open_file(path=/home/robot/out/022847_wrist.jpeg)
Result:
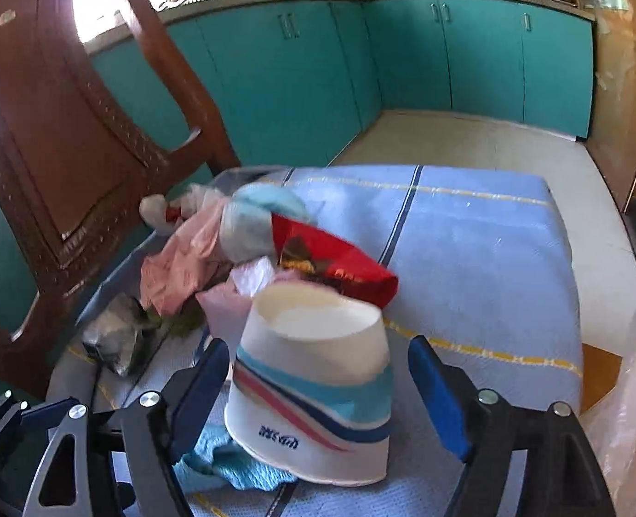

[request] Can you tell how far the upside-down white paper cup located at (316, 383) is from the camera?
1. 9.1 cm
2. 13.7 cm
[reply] 1
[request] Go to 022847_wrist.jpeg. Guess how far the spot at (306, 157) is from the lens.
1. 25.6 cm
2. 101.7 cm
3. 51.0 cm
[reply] 2
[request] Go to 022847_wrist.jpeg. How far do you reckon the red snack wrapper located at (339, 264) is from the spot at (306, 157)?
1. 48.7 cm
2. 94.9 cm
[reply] 2
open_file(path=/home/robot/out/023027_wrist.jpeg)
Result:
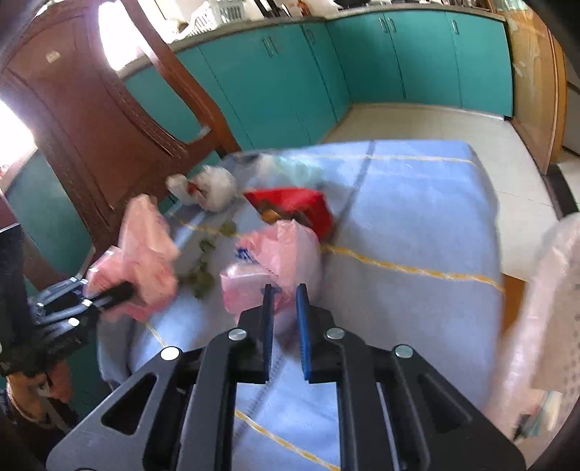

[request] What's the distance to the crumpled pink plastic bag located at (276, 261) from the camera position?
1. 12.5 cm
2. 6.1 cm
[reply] 1
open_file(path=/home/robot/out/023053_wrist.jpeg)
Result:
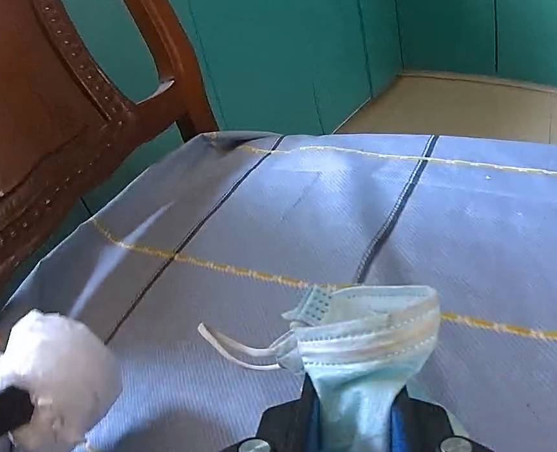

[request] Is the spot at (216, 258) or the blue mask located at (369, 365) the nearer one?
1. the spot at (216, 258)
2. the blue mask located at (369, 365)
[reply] 2
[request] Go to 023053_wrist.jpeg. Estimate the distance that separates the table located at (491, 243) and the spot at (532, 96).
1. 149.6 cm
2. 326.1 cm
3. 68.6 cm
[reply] 1
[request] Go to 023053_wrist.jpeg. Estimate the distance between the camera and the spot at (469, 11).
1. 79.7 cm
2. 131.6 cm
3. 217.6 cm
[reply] 2
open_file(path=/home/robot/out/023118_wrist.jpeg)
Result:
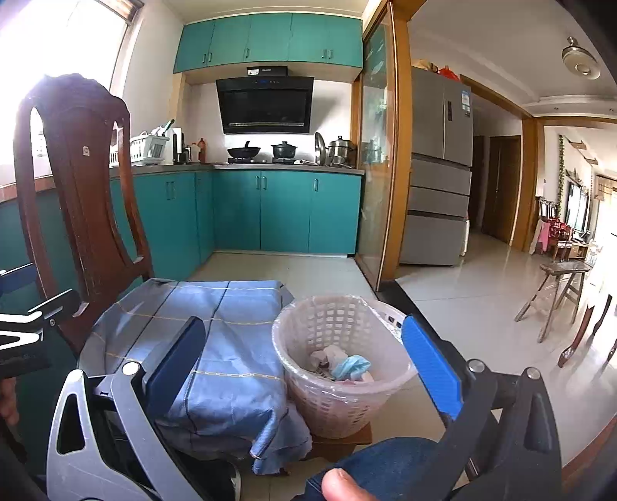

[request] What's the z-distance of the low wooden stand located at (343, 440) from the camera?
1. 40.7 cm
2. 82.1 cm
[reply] 1
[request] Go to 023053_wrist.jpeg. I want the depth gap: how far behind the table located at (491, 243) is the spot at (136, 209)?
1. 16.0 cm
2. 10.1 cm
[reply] 1
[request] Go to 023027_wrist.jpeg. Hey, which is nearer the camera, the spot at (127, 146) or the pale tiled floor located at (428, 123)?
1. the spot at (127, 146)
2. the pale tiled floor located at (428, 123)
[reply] 1
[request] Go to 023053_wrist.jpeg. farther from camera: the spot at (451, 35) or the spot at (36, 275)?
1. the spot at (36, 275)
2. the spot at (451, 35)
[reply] 2
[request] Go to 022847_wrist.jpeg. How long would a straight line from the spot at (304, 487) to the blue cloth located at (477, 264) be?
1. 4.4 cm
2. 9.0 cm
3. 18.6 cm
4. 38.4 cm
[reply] 3
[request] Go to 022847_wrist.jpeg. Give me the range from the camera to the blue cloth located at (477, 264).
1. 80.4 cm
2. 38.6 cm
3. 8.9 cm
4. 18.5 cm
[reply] 4
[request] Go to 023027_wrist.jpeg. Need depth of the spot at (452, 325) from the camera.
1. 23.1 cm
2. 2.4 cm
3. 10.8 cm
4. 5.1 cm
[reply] 3
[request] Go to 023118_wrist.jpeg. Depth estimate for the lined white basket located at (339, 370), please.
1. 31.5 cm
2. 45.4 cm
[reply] 2
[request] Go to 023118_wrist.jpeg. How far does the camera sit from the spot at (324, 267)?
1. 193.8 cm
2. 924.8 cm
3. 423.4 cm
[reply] 1
